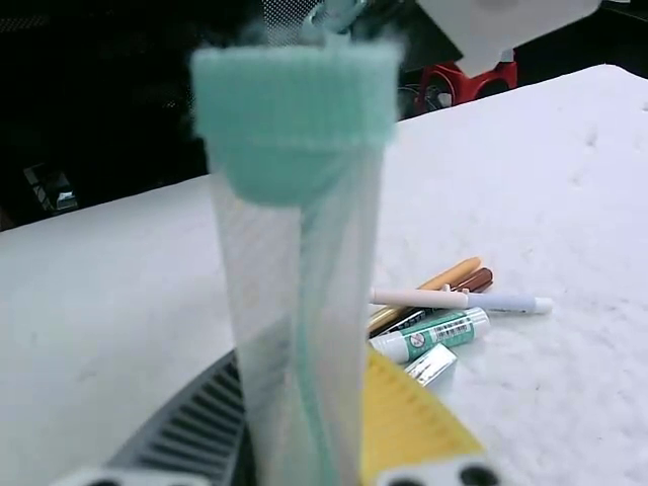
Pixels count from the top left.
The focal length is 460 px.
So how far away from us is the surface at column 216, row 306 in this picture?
34.0 cm
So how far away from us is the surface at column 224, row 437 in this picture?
11.8 cm
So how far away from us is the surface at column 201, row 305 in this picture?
34.2 cm
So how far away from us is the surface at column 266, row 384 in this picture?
12.7 cm
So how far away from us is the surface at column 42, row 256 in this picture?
39.1 cm
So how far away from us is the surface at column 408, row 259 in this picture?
36.8 cm
